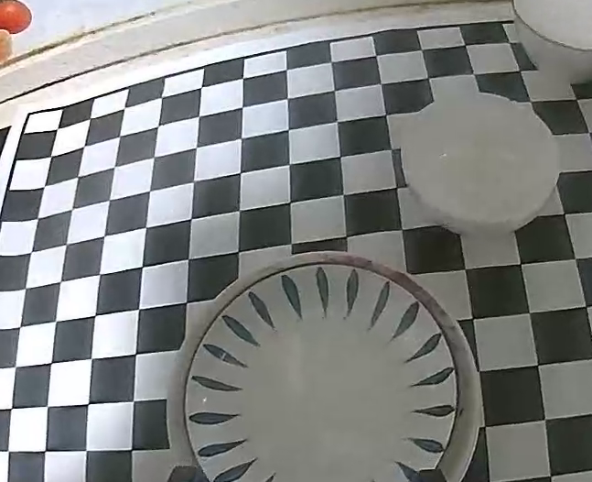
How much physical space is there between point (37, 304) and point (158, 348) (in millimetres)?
140

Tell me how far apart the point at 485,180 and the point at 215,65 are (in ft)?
1.000

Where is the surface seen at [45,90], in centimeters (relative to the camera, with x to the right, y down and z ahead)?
(-29.6, -18.9, 62.2)

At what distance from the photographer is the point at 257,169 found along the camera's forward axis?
490 mm

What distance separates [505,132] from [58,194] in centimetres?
41.4

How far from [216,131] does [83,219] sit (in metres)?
0.148

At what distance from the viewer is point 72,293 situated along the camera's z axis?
47.4 centimetres

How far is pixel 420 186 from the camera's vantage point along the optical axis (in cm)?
41.0

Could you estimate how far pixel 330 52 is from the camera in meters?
0.538

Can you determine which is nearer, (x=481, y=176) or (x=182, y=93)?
(x=481, y=176)

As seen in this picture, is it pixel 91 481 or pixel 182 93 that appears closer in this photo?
pixel 91 481

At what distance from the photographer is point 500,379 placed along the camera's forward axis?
14.44 inches

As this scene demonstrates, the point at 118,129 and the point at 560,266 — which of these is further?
the point at 118,129

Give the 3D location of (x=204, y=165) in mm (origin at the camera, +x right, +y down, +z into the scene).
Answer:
(-81, -69, 505)

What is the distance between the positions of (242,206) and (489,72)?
25.6 centimetres

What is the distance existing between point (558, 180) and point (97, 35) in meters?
0.494

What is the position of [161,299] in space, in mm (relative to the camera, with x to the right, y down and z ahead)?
(-109, 45, 451)

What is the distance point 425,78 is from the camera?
0.500m

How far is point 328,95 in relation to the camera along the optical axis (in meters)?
0.512

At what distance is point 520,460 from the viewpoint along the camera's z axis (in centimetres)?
33.5

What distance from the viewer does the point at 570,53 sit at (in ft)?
1.387
